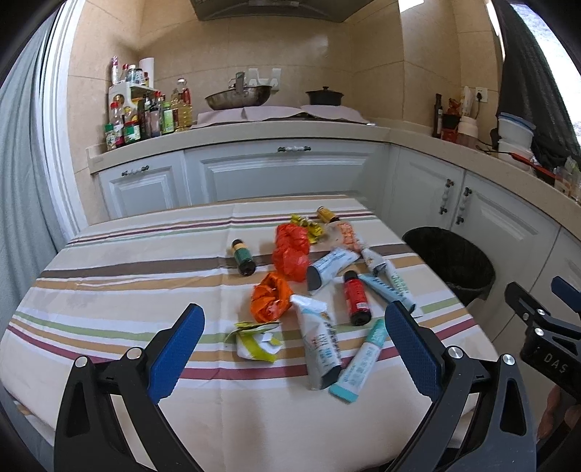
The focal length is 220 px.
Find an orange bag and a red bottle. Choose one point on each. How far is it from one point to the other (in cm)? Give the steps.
Orange bag: at (271, 295), depth ≈ 21.5 cm
Red bottle: at (360, 313), depth ≈ 20.5 cm
Difference in the image plane ≈ 8.9 cm
Depth difference = 21.5 - 20.5 = 1.0 cm
Total distance = √(difference in the image plane² + depth difference²) = √(8.9² + 1.0²) = 9.0 cm
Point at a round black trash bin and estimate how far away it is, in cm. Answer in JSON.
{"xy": [458, 263], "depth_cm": 51.5}
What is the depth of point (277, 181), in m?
0.802
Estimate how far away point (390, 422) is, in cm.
12.3
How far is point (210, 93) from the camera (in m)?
0.986
